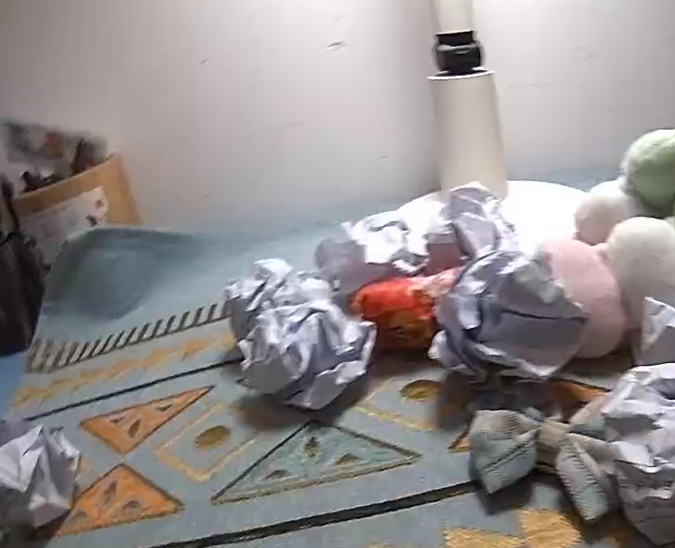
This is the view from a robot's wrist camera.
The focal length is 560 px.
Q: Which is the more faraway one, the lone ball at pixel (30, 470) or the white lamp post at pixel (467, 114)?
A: The white lamp post, by depth.
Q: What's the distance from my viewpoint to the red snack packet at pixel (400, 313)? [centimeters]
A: 25cm or so.
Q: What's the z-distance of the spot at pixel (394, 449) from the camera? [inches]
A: It's about 8in away.
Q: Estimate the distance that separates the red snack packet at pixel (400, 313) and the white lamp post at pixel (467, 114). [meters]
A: Roughly 0.19m.
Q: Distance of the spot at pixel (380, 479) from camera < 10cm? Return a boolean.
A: False
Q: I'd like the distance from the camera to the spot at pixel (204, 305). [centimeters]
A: Approximately 39cm.
